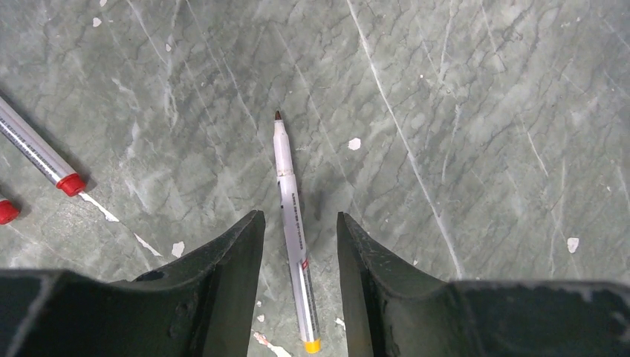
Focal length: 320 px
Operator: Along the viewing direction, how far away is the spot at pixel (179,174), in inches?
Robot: 6.6
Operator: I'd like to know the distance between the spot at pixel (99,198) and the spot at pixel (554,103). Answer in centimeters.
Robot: 26.8
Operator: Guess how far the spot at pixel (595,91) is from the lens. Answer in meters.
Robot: 0.199
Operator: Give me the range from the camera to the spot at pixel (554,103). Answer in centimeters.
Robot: 19.6
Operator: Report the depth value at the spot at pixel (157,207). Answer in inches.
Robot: 6.6
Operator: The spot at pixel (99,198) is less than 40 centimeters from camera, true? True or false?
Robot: True.
